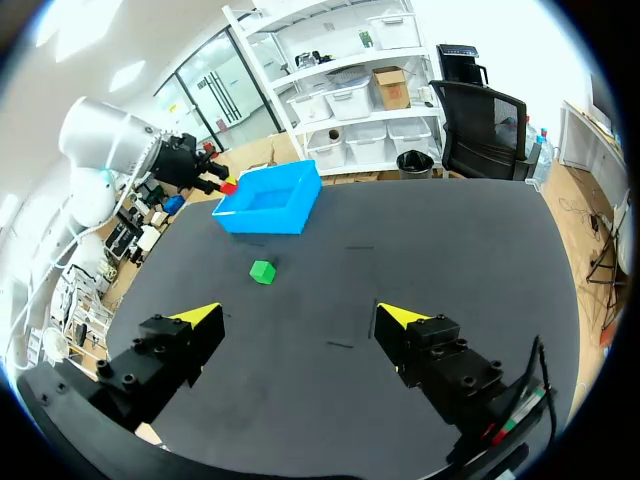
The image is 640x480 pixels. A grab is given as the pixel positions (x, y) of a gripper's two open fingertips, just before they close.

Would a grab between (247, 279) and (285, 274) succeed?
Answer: Yes

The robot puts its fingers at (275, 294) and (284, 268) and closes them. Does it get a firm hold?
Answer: No

